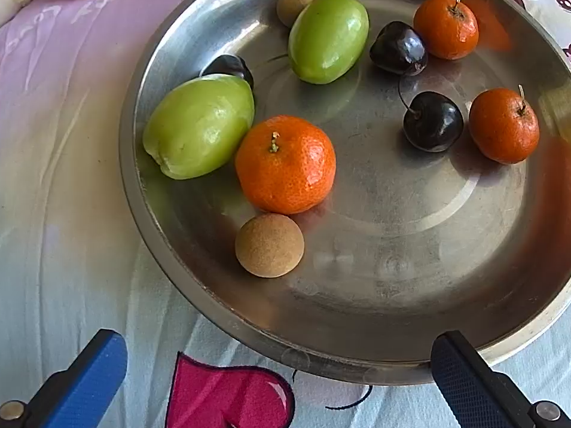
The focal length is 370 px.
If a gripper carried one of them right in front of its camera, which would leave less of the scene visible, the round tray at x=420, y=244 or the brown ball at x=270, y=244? The round tray.
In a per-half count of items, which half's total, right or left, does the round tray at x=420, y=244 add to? Right.
